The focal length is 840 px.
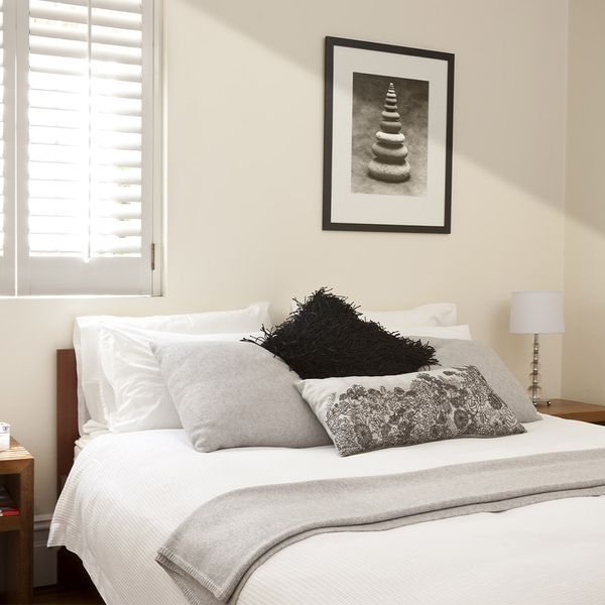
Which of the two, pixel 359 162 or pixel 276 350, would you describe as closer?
pixel 276 350

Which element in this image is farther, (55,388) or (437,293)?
(437,293)

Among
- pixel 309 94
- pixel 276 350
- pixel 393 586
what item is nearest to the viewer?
pixel 393 586

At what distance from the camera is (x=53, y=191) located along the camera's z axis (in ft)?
10.1

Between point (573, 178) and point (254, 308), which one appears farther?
point (573, 178)

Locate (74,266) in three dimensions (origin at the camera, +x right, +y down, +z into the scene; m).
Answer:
(-0.85, -0.13, 3.12)

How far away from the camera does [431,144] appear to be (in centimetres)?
375

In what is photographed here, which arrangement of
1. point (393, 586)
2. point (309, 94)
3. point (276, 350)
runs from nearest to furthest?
1. point (393, 586)
2. point (276, 350)
3. point (309, 94)

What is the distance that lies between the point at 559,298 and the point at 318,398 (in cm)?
164

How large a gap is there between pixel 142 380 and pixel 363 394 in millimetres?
772

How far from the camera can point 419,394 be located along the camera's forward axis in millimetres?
2588

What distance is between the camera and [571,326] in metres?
4.11

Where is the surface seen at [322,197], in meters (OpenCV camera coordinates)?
(0.08, -0.44, 3.53)

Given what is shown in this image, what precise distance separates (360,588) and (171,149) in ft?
7.15

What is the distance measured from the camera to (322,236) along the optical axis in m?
3.54

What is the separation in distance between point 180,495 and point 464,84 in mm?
2539

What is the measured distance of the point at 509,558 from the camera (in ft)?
5.03

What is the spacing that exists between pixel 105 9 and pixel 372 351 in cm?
162

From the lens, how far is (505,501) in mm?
1897

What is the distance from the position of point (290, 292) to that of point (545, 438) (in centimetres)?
124

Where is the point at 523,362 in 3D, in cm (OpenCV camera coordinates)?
(107, 29, 406)

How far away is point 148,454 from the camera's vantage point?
241 centimetres

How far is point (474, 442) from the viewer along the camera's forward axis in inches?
102
